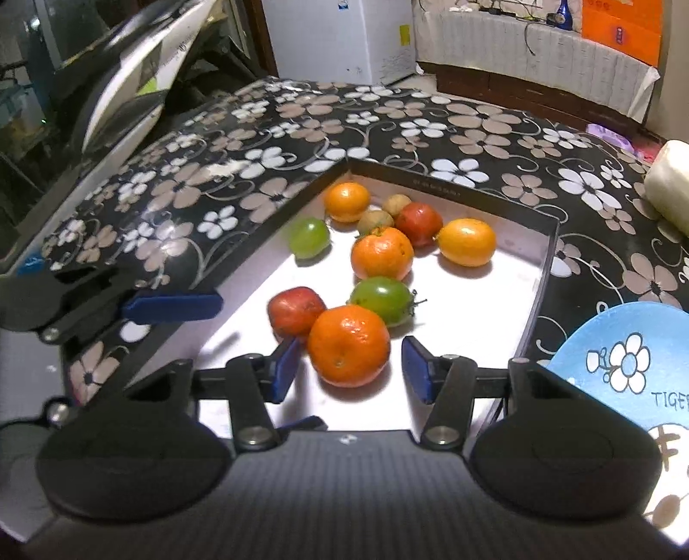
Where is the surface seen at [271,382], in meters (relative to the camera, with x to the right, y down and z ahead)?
(-0.026, 0.039, 0.099)

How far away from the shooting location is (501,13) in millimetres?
1242

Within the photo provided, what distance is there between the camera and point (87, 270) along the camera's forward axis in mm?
132

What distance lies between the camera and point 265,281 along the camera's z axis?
22.5 cm

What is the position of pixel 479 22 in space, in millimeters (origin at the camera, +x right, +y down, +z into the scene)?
(636, -1193, 1142)

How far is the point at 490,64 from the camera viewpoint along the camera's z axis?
1.290 m

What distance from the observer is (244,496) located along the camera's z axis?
0.039 m

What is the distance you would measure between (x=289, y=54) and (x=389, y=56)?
2.200ft

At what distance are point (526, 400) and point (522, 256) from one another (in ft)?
0.547

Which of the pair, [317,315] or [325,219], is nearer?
[317,315]

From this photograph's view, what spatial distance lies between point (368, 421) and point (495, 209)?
154mm

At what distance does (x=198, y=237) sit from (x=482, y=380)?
0.887 feet

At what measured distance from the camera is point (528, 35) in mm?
1035

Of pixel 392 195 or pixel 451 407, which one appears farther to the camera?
pixel 392 195

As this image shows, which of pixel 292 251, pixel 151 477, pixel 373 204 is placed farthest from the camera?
pixel 373 204

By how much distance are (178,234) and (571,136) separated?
48.6 cm

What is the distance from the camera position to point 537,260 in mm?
196

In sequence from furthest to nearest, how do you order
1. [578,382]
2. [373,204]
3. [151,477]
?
[373,204] > [578,382] > [151,477]

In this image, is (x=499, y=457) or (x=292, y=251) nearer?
(x=499, y=457)

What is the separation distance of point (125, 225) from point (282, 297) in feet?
0.938

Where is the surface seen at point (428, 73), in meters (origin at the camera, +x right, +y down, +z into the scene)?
(0.547, -1.333, 1.891)

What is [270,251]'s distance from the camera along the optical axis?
0.221m

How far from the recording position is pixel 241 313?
0.209m
